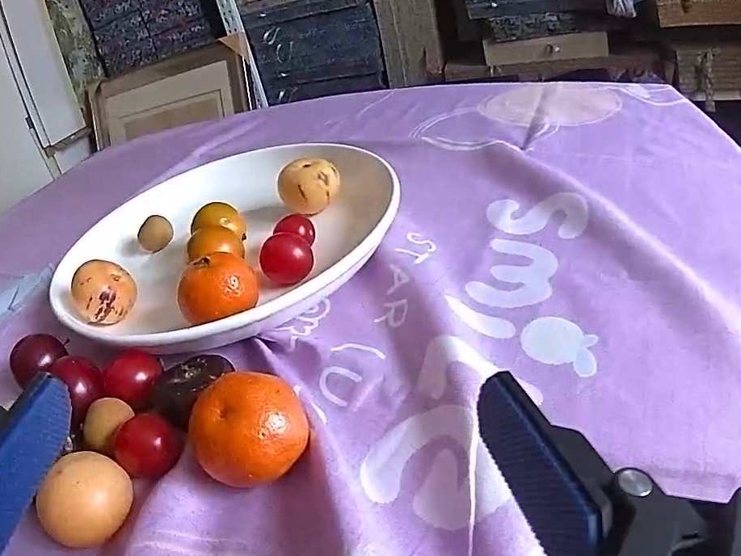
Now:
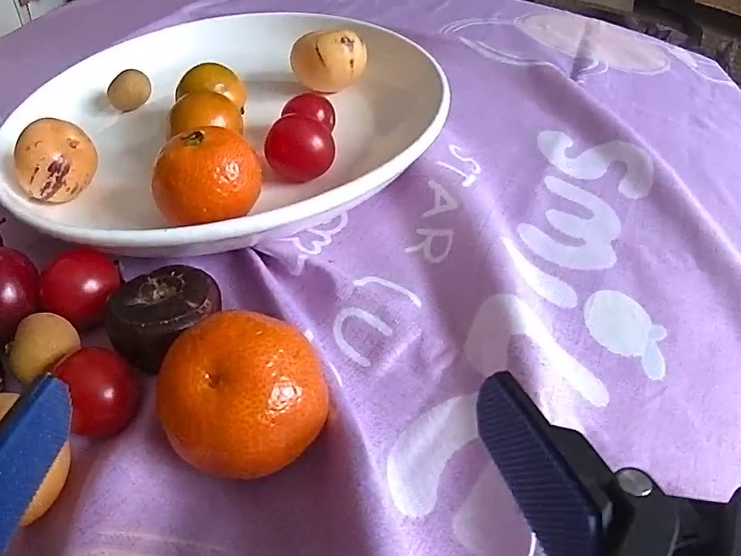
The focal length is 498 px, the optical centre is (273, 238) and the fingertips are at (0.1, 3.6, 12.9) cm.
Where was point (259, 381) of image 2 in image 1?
[254, 409]
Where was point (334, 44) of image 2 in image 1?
[311, 180]
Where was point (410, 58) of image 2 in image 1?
[371, 168]
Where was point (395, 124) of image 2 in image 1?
[358, 225]
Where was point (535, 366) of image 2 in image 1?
[467, 383]
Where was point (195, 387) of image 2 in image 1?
[211, 420]
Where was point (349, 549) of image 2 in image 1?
[332, 526]
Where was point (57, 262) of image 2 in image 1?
[114, 362]
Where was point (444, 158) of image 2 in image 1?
[402, 245]
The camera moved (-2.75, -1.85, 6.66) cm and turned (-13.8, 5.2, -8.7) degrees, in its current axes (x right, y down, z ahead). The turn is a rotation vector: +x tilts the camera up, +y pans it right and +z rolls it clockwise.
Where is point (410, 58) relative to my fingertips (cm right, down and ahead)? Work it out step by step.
Same point in image 1: (371, 168)
Lens distortion: too large to triangulate
Estimated depth ≈ 27.7 cm
Right of the camera ≈ 8.2 cm
Down from the camera ≈ -10.8 cm
From the fingertips = (right, down, depth) − fingertips = (8.2, -10.8, 27.7) − (0.1, 3.6, 12.9) = (8.1, -14.4, 14.8) cm
Between the fingers? no
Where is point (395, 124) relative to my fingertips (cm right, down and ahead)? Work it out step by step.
Same point in image 1: (358, 225)
Lens distortion: small
Without the rotation = (358, 225) rotated by (13.8, -5.2, 8.7) degrees = (324, 113)
Disparity in x = 324 − 395 = -71 px
Pixels from centre = 324 − 273 = 51 px
Depth = (focal length × move right − pixels from centre × move ahead) / disparity = (498 × (-2.75) − 51 × 6.66) / (-71) = (-1369.5 − 339.66) / (-71) = -1709.16 / (-71) = 24.1 cm
Right of the camera ≈ 6.1 cm
Down from the camera ≈ -5.7 cm
From the fingertips = (right, down, depth) − fingertips = (6.1, -5.7, 24.1) − (0.1, 3.6, 12.9) = (6.0, -9.3, 11.2) cm
Between the fingers? no
